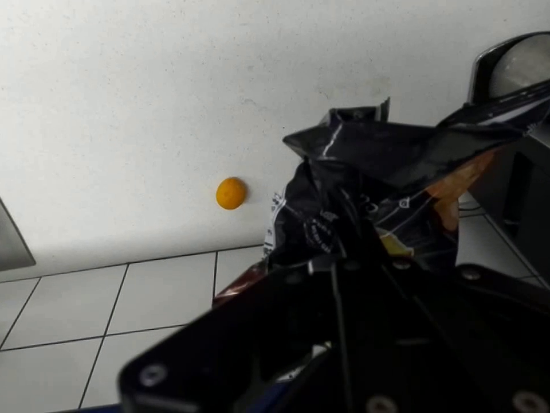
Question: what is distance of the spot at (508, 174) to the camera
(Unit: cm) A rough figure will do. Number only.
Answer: 68

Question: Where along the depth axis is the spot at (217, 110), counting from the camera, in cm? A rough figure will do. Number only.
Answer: 77

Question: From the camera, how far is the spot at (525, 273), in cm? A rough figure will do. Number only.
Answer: 79

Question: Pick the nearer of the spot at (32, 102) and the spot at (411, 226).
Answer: spot at (411, 226)

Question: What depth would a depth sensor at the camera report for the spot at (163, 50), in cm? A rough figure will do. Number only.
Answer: 70

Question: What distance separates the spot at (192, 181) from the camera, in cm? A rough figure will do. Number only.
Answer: 85

